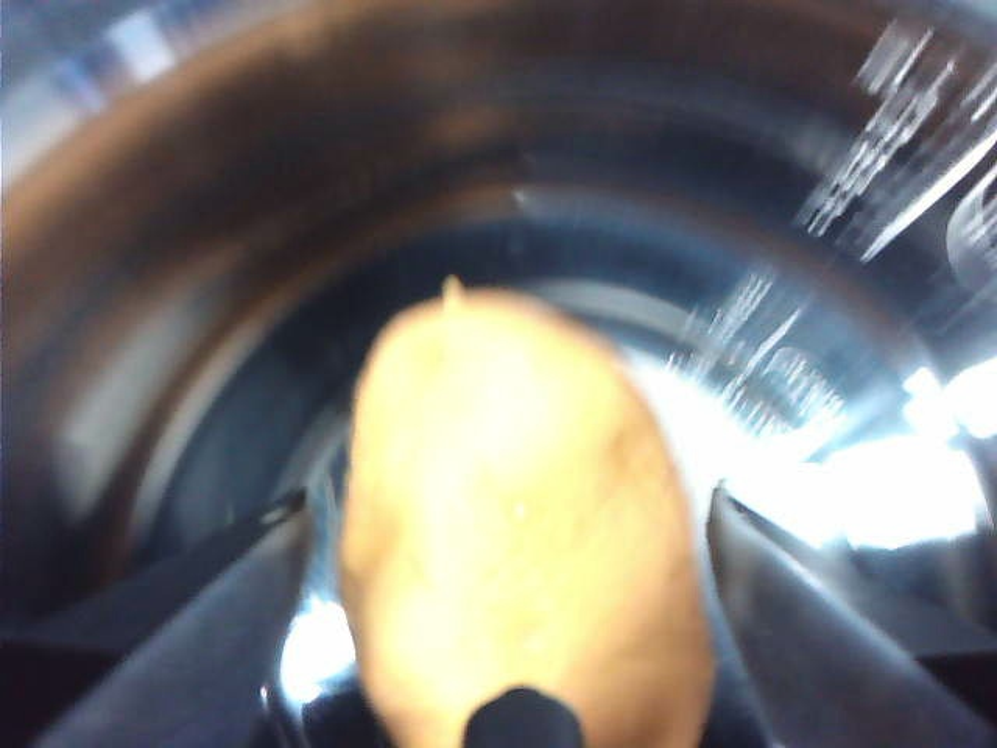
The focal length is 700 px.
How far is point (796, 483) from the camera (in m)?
0.18
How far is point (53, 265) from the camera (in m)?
0.11
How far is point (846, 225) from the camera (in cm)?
15.4
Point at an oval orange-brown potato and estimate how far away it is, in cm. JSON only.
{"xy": [517, 546], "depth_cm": 10.1}
